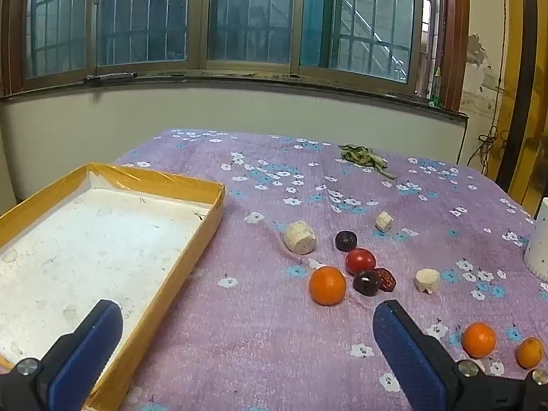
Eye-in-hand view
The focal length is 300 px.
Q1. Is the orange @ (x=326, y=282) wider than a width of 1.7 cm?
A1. yes

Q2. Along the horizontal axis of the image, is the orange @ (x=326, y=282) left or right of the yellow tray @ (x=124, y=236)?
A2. right

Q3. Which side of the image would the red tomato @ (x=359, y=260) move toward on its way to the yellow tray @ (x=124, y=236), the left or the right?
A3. left

